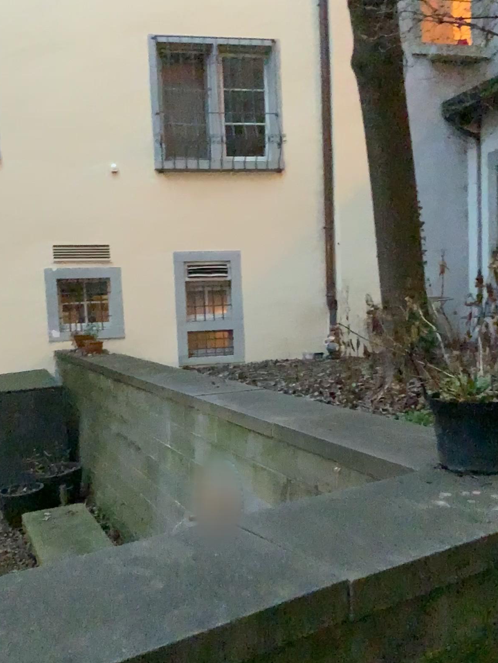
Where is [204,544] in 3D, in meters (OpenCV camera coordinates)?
(-0.10, 0.47, 1.47)

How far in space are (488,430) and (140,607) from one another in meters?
1.27

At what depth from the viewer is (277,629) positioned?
3.89 feet

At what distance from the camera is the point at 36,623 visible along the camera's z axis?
44.8 inches

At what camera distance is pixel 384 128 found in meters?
4.69

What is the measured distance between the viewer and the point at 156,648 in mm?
1050

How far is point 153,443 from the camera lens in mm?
4426

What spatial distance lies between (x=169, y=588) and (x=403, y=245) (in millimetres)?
3899

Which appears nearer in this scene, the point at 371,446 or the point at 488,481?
the point at 488,481

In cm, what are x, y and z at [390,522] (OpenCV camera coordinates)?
(34, 46, 159)

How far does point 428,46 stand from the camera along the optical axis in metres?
4.14

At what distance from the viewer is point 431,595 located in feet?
4.71

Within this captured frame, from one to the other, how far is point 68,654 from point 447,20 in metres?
4.15

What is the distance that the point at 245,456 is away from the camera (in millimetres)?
3228

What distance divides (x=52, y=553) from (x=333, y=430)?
2799mm

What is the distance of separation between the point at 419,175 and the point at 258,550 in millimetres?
3763

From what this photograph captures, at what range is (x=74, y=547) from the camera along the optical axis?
4.63 meters

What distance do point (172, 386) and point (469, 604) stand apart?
2.88 meters

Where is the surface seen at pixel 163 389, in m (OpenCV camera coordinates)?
(-0.55, 0.37, 4.27)
